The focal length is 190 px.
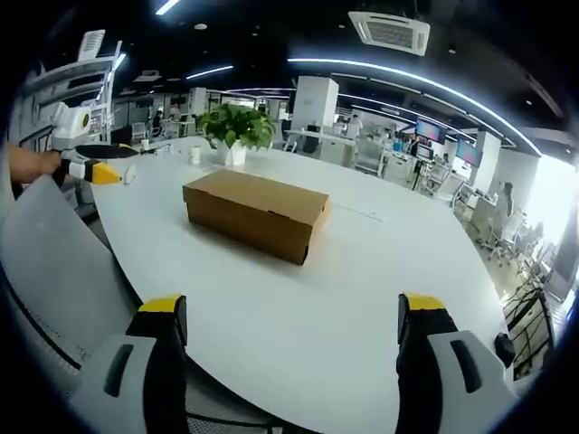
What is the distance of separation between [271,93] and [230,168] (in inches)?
231.68

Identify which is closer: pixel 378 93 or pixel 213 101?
pixel 378 93

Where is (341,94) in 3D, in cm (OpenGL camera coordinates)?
(171.7, 399.4, -529.2)

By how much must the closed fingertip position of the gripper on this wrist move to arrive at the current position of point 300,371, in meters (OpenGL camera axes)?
(0.002, -0.135, -0.045)

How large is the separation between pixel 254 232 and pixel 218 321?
179 mm

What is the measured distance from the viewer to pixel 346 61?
2966 millimetres

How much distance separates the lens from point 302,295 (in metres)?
0.286

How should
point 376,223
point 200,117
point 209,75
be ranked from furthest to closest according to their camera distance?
point 209,75 → point 200,117 → point 376,223

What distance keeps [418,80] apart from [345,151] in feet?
9.521

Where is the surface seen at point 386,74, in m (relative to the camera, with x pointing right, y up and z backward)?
(2.373, 3.429, -3.290)

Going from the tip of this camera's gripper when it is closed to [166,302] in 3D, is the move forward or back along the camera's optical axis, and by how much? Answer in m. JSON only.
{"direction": "back", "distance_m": 0.046}

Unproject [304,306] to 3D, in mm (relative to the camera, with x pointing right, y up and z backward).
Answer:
(22, -141, -265)

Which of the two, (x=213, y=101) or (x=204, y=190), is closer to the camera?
(x=204, y=190)

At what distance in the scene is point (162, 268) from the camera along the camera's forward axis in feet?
0.906

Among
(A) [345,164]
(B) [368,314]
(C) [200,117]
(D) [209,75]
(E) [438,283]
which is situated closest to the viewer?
(B) [368,314]

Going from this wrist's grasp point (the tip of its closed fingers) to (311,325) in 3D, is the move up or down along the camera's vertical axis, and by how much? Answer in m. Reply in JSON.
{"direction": "down", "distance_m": 0.103}

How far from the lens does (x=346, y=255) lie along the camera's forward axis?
388mm

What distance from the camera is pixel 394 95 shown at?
176.34 inches

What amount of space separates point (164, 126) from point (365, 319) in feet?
21.054

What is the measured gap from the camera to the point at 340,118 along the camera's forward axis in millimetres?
5698

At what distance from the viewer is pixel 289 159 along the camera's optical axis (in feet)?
3.665

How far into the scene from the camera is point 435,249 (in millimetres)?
444

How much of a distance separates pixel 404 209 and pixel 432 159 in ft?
9.618

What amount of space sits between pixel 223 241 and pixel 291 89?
6.304 meters

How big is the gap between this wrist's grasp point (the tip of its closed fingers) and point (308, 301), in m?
0.169

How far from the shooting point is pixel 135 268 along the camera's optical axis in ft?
0.831

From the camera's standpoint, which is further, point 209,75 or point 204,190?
point 209,75
